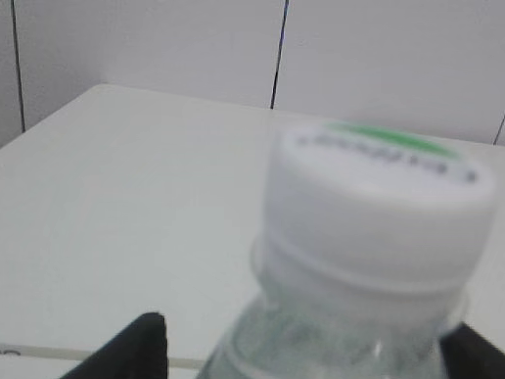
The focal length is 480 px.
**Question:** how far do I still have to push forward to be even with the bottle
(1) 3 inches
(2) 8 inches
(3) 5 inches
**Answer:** 2

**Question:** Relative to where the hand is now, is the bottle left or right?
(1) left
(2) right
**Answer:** 2

